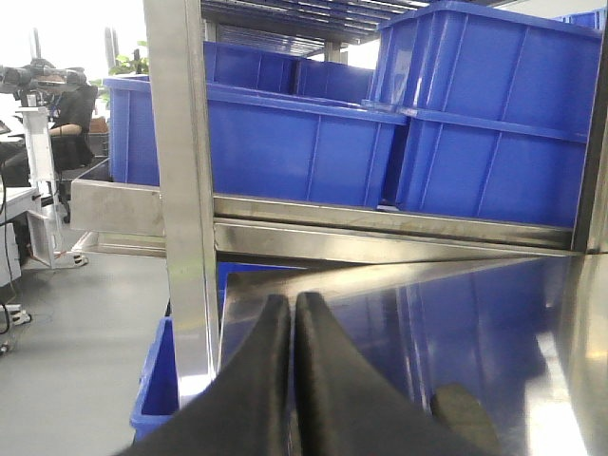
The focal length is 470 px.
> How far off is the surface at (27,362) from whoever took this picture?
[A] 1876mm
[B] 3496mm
A
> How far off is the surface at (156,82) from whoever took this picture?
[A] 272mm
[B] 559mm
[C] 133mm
B
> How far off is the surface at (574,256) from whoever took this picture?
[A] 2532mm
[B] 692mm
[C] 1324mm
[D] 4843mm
B
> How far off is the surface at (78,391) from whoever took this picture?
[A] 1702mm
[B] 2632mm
A
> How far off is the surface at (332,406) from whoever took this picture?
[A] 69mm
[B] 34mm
A
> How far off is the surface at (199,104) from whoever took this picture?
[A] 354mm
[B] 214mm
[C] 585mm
C
